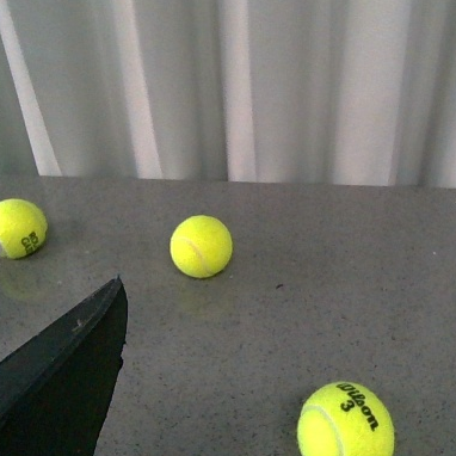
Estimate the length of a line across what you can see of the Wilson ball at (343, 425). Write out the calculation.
Real size ≈ 6.7 cm
Opposite edges: (297, 425), (393, 425)
Size in the image = 393 - 297 = 96 px
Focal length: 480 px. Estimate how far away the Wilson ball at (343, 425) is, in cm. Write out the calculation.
Distance from the camera = focal length * real size / size in the image = 480 * 6.7 / 96 = 33.5 cm
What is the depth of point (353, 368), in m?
0.431
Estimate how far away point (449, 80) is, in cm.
67.4
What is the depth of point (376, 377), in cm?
42.2
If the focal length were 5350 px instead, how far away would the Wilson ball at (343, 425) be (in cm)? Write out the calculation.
Distance from the camera = focal length * real size / size in the image = 5350 * 6.7 / 96 = 373.4 cm
